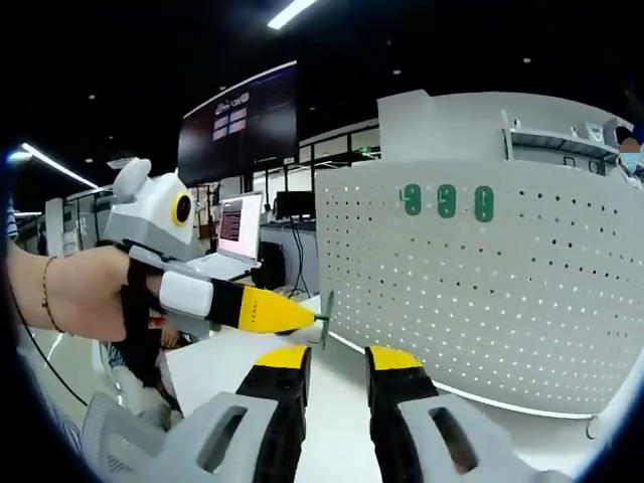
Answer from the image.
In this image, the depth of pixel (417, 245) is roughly 295 millimetres.
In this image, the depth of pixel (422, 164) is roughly 262 millimetres.
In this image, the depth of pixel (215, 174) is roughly 627 millimetres.
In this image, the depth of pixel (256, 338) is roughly 467 millimetres.
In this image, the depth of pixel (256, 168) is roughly 574 millimetres.
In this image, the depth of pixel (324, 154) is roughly 4377 millimetres.
